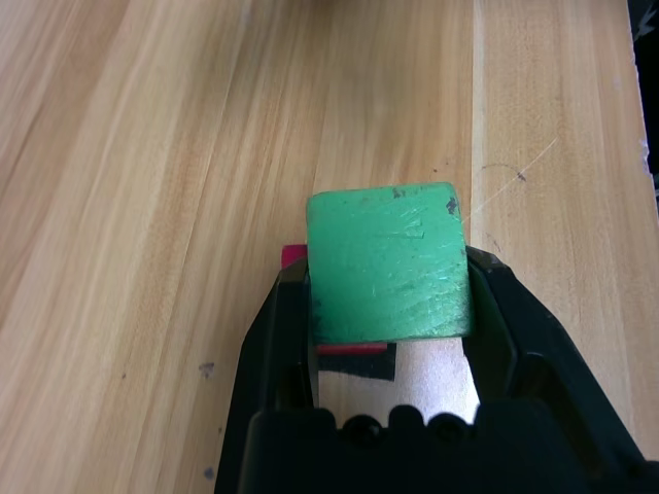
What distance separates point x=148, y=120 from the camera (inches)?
about 8.8 in
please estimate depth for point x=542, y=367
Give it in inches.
about 3.1 in
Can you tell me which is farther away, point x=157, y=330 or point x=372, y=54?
point x=372, y=54
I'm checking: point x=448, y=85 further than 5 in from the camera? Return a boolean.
true
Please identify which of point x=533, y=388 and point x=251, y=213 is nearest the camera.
point x=533, y=388
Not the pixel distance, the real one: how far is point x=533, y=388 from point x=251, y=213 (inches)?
about 6.1 in
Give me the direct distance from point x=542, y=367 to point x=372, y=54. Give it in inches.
about 8.1 in
